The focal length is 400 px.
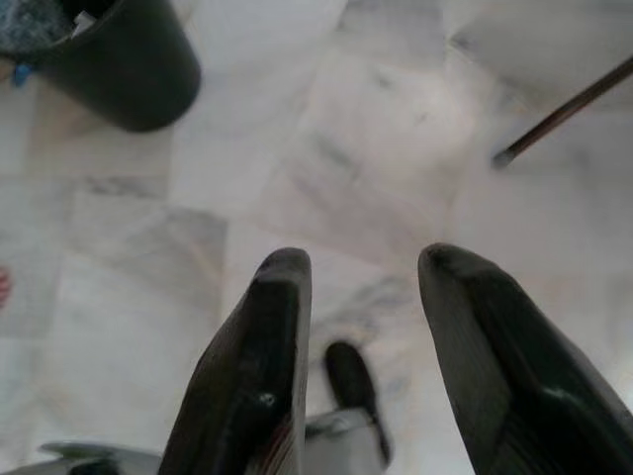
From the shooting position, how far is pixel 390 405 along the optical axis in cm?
61.2

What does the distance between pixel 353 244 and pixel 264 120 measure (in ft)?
0.977

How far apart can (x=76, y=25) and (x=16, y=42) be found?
0.661ft

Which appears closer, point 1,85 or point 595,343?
point 595,343

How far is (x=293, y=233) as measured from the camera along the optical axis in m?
0.691

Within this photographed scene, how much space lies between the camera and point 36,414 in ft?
2.243

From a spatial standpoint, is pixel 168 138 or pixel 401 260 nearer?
pixel 401 260

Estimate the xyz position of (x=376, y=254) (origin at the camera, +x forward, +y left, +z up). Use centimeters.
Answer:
(66.7, -9.9, -3.3)

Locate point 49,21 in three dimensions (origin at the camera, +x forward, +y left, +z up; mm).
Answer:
(638, 428, 343)

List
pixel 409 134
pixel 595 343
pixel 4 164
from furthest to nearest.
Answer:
pixel 4 164, pixel 409 134, pixel 595 343

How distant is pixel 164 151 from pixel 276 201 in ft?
0.889

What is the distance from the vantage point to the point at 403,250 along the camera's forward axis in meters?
0.663

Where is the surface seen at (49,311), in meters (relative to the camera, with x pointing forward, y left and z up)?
(0.747, 0.501, -0.143)

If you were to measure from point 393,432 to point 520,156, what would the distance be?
0.505 m

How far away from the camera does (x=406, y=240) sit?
0.666 m

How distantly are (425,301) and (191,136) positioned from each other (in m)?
0.777

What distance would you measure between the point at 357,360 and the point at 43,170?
0.743 meters

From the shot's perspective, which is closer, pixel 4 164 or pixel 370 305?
pixel 370 305

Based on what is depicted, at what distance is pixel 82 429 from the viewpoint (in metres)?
0.666

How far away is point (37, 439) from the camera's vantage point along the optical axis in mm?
673

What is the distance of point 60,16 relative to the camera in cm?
67.0

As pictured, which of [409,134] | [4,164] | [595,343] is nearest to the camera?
[595,343]

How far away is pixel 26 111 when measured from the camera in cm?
85.4
